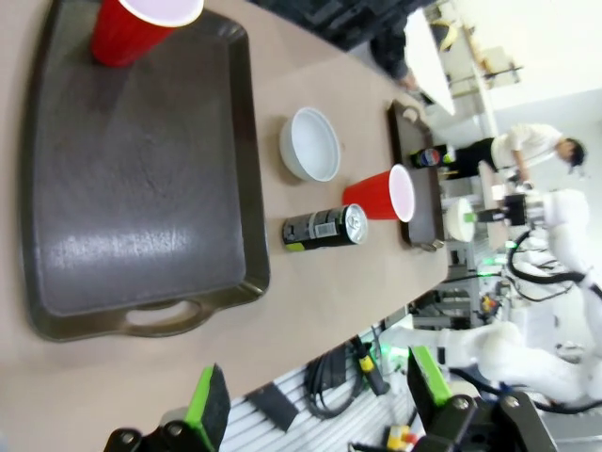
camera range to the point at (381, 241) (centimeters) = 73.9
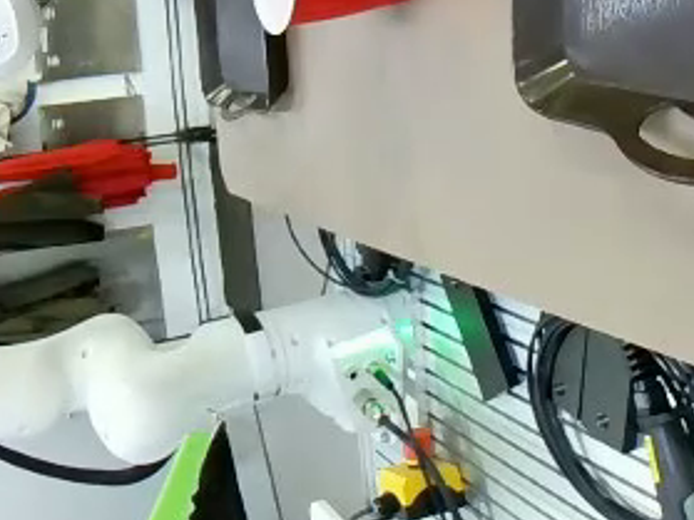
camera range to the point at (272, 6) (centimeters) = 65.0
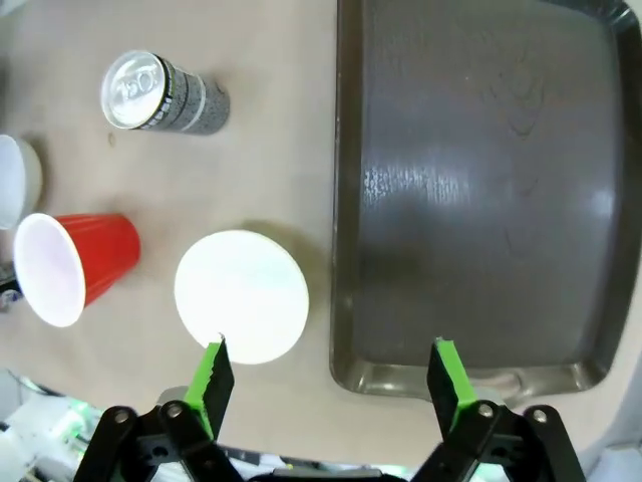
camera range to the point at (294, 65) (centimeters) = 28.0
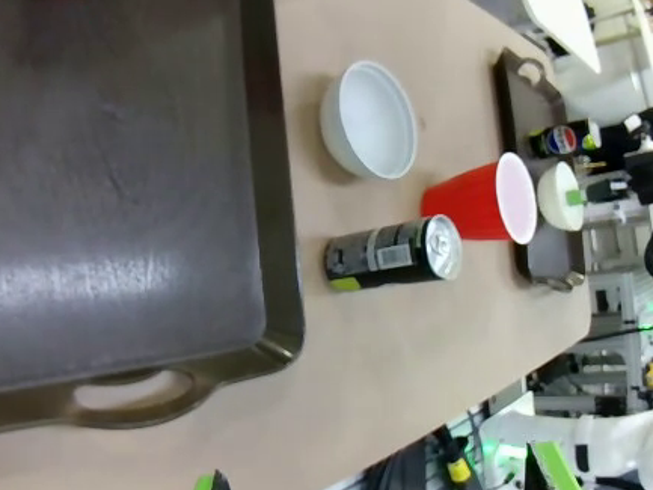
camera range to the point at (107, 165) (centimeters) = 34.7
